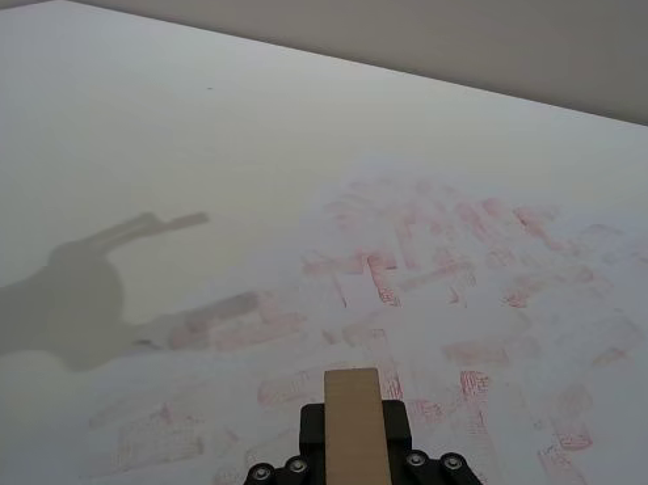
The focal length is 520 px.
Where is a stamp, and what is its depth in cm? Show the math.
Pixel: (354, 445)
Endpoints: (324, 448), (387, 445)
Apparent span = √((387 - 324)² + (448 - 445)²) = 63 px
True span ≈ 1.8 cm
Distance = focal length × true span / apparent span = 520 × 1.8 / 63 = 14.9 cm
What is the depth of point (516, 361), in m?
0.217
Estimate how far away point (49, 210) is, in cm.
30.1
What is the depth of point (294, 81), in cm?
46.6
